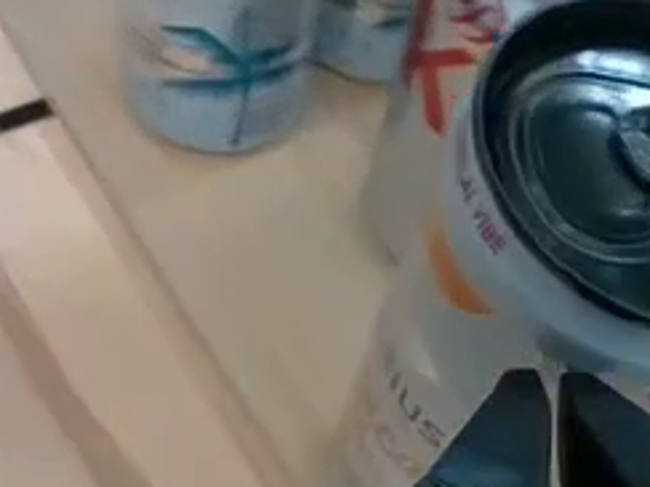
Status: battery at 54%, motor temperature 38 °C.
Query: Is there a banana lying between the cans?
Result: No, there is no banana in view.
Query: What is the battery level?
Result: The battery is at 54%.
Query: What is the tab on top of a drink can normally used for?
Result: It is used to open the can so someone can drink from it.
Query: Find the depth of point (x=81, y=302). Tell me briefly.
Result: I'd say 416mm.
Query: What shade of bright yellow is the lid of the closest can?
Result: It's not yellow; it's black.
